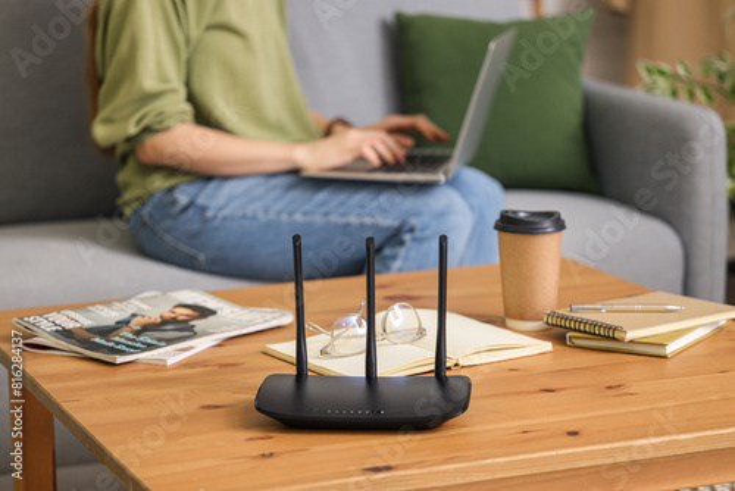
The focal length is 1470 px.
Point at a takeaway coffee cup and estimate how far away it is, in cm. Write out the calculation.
Position in the image: (529, 265)
Opposite edges: (526, 330), (531, 212)
Apparent size = sqrt((531 - 526)**2 + (330 - 212)**2) = 118 px
Physical size ~ 14.4 cm
Depth = focal length * physical size / apparent size = 1470 * 14.4 / 118 = 179.4 cm
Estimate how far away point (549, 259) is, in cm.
180.0
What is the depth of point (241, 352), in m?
1.738
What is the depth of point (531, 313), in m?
1.804
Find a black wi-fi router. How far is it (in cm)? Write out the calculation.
Position in the image: (369, 387)
Opposite edges: (260, 387), (466, 377)
Apparent size = sqrt((466 - 260)**2 + (387 - 377)**2) = 206 px
Physical size ~ 20.9 cm
Depth = focal length * physical size / apparent size = 1470 * 20.9 / 206 = 149.1 cm
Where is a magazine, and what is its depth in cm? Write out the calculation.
Position in the image: (149, 325)
Opposite edges: (13, 322), (290, 316)
Apparent size = sqrt((290 - 13)**2 + (322 - 316)**2) = 277 px
Physical size ~ 33.6 cm
Depth = focal length * physical size / apparent size = 1470 * 33.6 / 277 = 178.3 cm
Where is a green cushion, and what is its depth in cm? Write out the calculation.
Position in the image: (521, 99)
Opposite edges: (397, 15), (597, 187)
Apparent size = sqrt((597 - 397)**2 + (187 - 15)**2) = 264 px
Physical size ~ 53.2 cm
Depth = focal length * physical size / apparent size = 1470 * 53.2 / 264 = 296.2 cm
